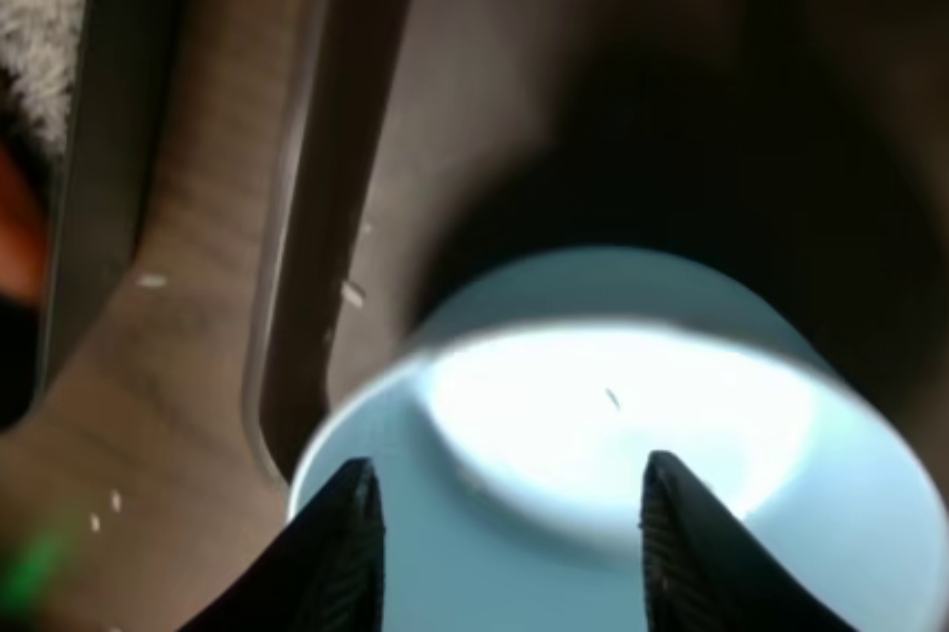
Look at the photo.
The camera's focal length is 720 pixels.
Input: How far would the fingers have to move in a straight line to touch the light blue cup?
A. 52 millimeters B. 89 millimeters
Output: B
